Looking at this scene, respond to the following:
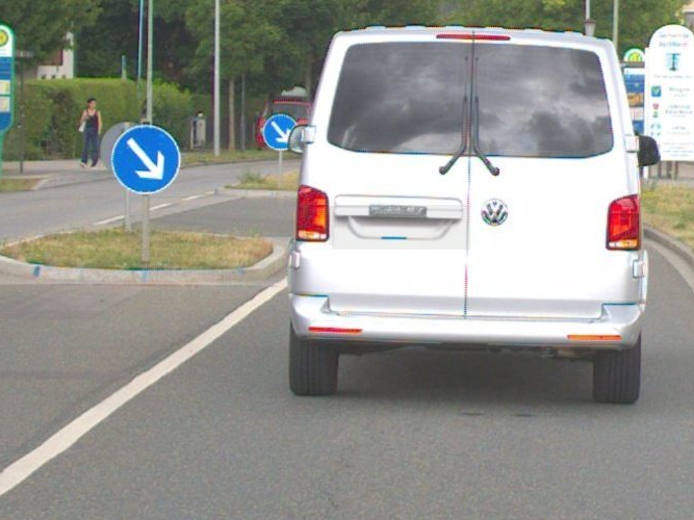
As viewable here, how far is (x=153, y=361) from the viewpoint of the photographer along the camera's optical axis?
20996 millimetres

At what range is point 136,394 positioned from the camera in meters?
18.6

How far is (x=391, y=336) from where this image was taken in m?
17.9

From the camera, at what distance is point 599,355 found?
18.1m

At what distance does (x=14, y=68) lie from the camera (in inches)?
3039

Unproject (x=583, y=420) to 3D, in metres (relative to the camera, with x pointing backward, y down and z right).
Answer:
(-17.81, 0.80, 1.18)

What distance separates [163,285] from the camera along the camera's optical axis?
2955 cm

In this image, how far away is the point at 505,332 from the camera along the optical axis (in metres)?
17.7

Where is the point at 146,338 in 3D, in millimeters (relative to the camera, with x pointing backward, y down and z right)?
(-22906, 495, -1280)

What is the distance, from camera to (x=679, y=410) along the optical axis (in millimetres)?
18603

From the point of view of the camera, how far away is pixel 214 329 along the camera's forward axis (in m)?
24.0

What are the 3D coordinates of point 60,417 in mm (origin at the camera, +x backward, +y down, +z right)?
(-17559, 762, -1394)
